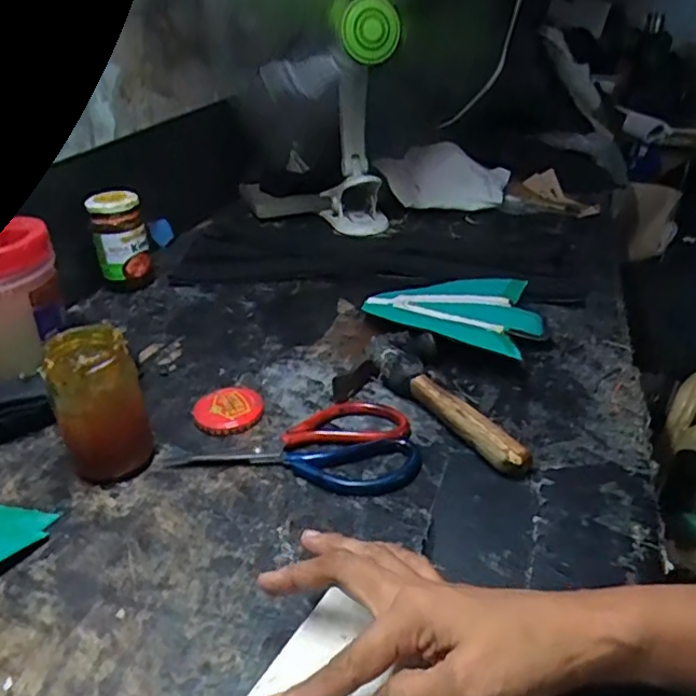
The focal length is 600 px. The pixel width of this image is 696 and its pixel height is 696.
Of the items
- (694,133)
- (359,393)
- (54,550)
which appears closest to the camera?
(54,550)

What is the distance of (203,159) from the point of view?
3.294 ft

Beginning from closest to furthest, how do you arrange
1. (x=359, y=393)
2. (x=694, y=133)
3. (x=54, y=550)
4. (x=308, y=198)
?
1. (x=54, y=550)
2. (x=359, y=393)
3. (x=308, y=198)
4. (x=694, y=133)

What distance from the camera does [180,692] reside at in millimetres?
323

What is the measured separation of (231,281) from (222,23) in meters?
0.454

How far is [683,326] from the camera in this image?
1229 mm

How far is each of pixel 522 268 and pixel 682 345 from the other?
2.188 feet

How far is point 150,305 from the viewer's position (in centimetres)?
71.6

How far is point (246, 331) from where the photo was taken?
2.161 feet

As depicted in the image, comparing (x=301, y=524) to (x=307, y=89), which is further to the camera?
(x=307, y=89)

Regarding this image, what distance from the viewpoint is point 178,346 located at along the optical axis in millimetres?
636

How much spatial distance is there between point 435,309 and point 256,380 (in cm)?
20.6

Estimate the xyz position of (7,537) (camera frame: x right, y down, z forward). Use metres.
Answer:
(-0.227, 0.126, 0.403)

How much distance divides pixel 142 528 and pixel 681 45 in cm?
161.8

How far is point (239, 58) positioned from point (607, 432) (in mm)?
872

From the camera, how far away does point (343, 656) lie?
281mm

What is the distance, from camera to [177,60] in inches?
34.33

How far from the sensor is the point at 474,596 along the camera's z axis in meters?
0.281

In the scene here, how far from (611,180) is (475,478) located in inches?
31.36

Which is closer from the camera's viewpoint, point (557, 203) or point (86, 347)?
point (86, 347)

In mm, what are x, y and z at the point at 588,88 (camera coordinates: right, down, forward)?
(515, -554, 1294)

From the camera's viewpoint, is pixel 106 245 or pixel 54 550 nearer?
pixel 54 550

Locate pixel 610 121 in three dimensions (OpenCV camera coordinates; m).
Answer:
(0.564, -0.487, 1.301)
